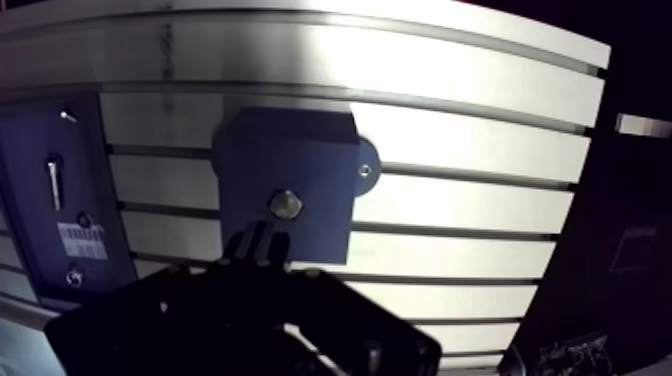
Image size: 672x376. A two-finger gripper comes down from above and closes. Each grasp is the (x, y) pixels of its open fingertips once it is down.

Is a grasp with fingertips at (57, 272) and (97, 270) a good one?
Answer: Yes

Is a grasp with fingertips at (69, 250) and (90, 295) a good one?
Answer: No

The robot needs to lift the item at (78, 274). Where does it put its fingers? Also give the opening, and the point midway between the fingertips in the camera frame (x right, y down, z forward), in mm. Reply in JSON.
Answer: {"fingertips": [[64, 261], [92, 287]], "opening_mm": 38, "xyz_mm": [-246, 73, 306]}

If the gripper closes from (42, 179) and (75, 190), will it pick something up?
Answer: Yes

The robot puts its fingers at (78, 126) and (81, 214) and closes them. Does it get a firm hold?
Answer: No

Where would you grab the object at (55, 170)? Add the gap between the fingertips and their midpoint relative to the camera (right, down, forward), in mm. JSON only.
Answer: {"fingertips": [[45, 179], [71, 185]], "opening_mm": 31, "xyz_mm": [-232, -14, 264]}

